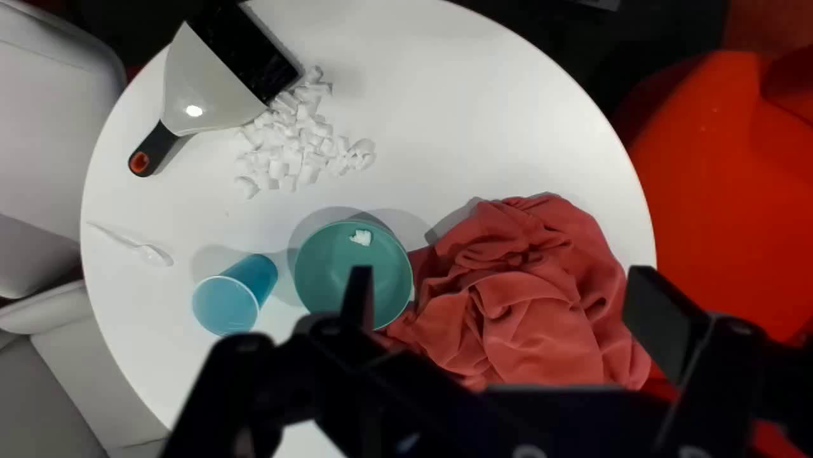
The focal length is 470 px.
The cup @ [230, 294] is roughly three inches across.
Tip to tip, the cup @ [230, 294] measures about five inches.
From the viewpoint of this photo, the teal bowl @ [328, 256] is twenty-eight inches away.
